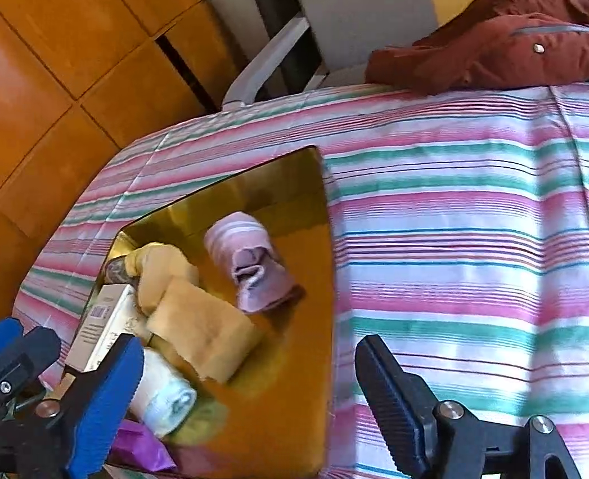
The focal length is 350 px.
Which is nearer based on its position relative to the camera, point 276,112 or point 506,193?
point 506,193

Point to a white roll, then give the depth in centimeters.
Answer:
(166, 397), 22.5 centimeters

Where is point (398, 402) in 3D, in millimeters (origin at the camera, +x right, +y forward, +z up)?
(28, 82, -42)

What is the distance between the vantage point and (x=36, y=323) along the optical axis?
0.454 m

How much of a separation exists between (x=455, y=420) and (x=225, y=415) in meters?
0.211

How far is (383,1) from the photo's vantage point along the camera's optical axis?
2.388 ft

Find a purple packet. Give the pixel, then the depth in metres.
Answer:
[143,451], 0.195 metres

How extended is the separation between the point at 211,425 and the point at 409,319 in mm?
168

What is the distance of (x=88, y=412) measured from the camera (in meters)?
0.066

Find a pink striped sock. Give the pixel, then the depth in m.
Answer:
(250,265), 0.294 m

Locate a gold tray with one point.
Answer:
(323, 301)

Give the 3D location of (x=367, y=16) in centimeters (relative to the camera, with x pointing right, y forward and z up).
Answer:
(21.5, 78.1, 59.7)

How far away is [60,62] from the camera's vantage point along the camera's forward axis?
718 millimetres

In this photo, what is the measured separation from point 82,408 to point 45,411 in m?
0.011

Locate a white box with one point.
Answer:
[104,324]

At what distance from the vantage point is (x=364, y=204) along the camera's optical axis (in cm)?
31.1

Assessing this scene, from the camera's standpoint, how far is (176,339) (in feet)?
0.813

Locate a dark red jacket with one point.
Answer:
(531, 43)

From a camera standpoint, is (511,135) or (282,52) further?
(282,52)

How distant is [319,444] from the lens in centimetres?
19.7

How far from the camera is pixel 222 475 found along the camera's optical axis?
204 millimetres

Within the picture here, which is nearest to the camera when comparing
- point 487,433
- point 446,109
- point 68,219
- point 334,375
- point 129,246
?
point 487,433

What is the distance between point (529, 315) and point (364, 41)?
34.72 inches
